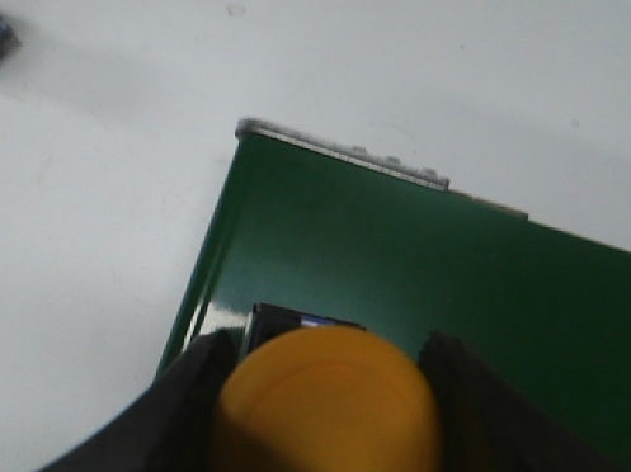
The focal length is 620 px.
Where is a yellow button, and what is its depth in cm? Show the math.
Location: (325, 456)
Edges: (212, 425), (438, 471)
Size in the image = √((438 - 212)² + (471 - 425)²) = 231 px
Actual size ≈ 3.9 cm
Depth = focal length · actual size / size in the image = 620 · 3.9 / 231 = 10.5 cm
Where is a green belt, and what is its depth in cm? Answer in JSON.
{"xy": [490, 316], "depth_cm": 22.4}
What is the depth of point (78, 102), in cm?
28.7
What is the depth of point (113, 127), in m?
0.287
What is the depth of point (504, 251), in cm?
22.9
